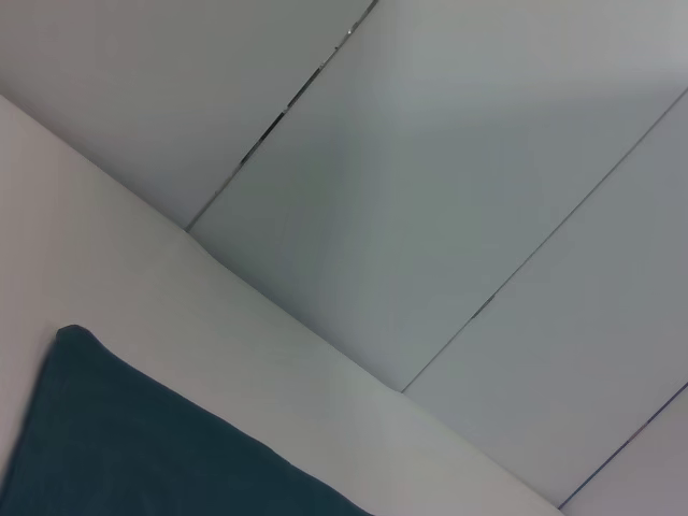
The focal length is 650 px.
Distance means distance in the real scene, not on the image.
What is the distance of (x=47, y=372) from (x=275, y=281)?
19.37 inches

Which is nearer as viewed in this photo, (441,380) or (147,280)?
(147,280)

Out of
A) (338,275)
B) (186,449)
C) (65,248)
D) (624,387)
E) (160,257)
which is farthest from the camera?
(624,387)

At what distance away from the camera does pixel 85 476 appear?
1.149 feet

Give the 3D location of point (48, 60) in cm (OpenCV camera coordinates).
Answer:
(-32.3, -22.7, 74.2)

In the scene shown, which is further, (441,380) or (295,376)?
(441,380)

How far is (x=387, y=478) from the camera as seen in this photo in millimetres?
661

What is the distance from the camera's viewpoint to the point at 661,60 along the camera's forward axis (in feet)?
2.838

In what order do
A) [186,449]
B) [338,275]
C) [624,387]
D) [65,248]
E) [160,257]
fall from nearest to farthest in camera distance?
[186,449] → [65,248] → [160,257] → [338,275] → [624,387]

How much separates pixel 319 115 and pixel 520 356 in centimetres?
47.4

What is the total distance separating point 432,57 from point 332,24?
131 mm

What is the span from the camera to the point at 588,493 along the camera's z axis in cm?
109.5

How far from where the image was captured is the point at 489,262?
3.036 ft

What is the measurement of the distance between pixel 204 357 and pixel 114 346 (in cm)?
11.1

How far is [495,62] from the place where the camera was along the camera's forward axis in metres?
0.828

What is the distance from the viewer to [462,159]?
0.865m

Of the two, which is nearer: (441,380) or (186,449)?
(186,449)

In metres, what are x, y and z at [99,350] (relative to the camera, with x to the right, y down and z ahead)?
(-0.165, 0.062, 0.458)

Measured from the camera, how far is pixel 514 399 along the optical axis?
1.015m

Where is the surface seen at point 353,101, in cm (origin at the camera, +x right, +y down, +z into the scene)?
(2.0, -20.0, 81.6)

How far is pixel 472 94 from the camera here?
2.745ft

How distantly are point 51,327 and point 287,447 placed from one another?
8.51 inches

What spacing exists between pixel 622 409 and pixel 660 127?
454mm
